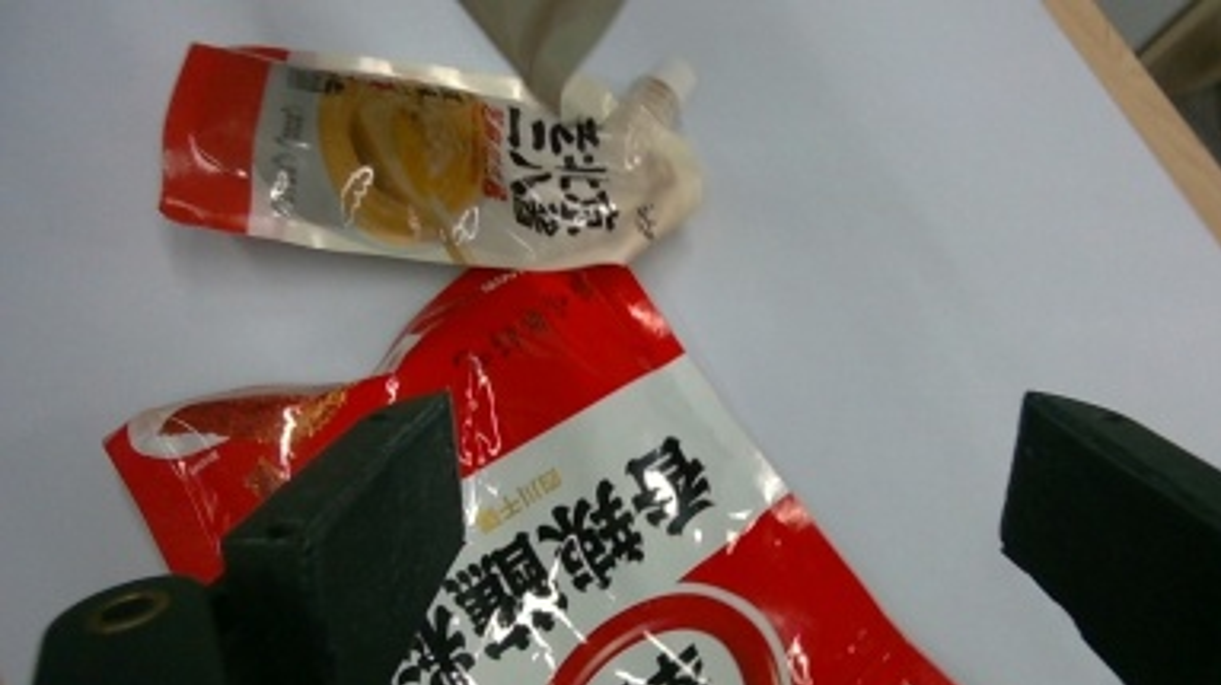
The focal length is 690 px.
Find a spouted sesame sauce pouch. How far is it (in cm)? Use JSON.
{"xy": [658, 629], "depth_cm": 19.6}
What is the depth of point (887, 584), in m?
0.23
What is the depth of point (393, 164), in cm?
20.6
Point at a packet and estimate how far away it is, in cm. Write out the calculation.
Pixel: (339, 151)
Edge pixels: (162, 149), (697, 167)
Size in pixels = sqrt((697 - 162)^2 + (167 - 149)^2) = 535 px
True size ≈ 16.0 cm
Distance from the camera = focal length * true size / size in pixels = 690 * 16.0 / 535 = 20.6 cm
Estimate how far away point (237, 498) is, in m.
0.17
